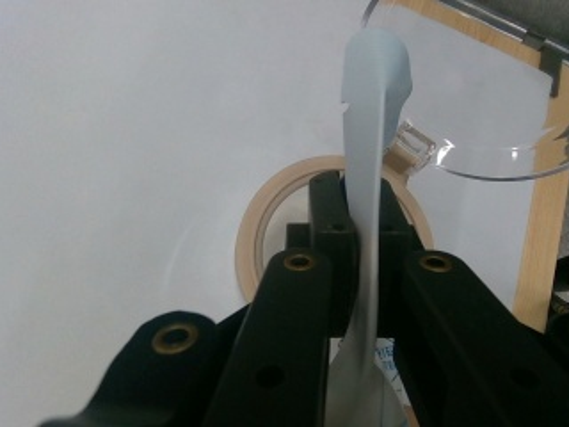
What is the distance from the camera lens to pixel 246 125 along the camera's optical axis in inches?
10.18

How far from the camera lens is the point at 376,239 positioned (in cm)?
8.8

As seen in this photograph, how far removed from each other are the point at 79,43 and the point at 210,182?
12.2cm

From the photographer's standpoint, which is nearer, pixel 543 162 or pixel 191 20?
pixel 543 162

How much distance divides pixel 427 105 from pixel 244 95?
137mm

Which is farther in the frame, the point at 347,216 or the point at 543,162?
the point at 543,162

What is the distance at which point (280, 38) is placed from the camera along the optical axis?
275mm

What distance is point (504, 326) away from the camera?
5.9 centimetres

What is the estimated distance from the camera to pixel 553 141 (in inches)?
4.80

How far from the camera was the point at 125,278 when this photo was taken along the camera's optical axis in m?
0.230

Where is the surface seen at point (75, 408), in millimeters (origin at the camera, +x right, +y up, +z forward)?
(-110, -104, 214)

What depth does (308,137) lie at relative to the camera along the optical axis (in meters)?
0.263

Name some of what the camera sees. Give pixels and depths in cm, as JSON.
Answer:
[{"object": "tape roll", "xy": [253, 232], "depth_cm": 15.1}]

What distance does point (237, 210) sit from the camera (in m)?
0.246

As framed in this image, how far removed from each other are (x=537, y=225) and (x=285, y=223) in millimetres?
230

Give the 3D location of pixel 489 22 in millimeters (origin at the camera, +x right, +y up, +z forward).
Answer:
(176, 164, 312)

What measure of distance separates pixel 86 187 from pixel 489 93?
298 mm
